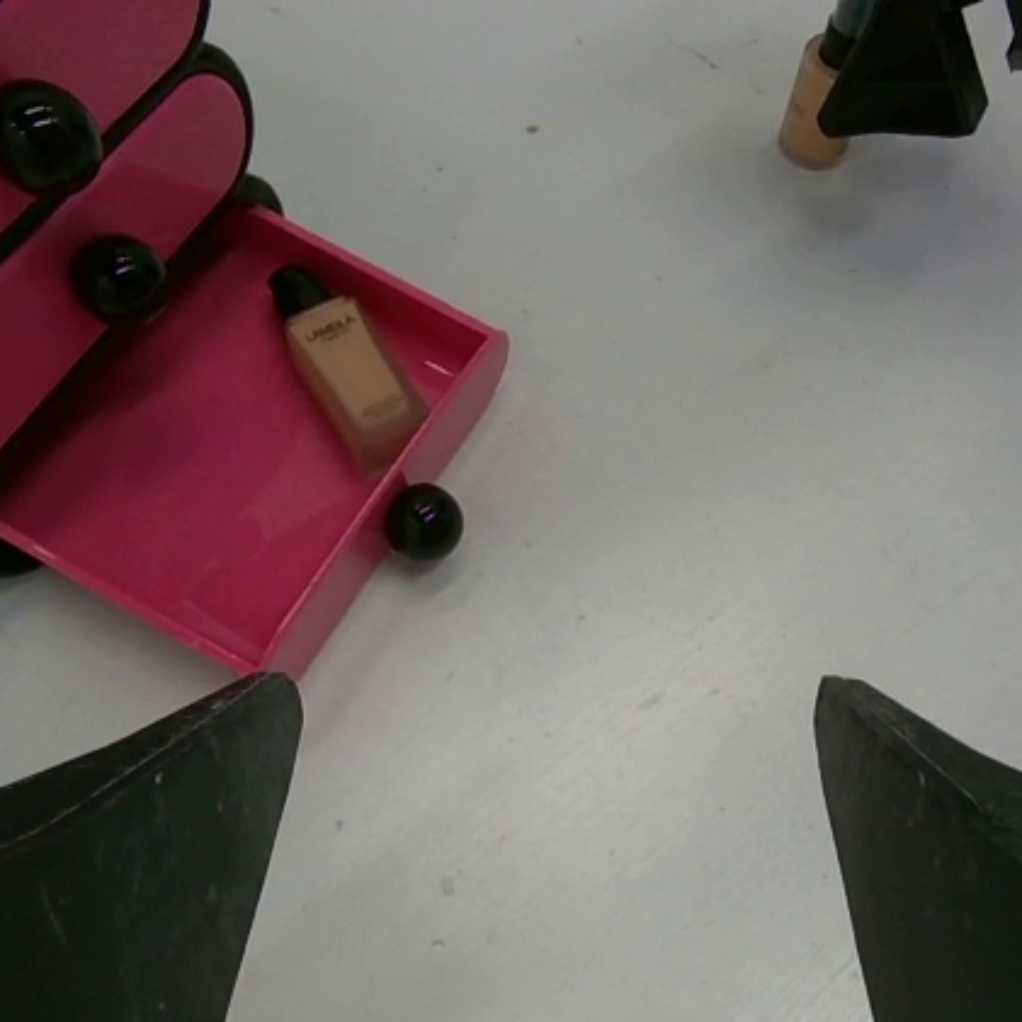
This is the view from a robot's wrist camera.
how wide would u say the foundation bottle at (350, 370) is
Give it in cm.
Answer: 3.4
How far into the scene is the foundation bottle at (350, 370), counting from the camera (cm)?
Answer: 37.6
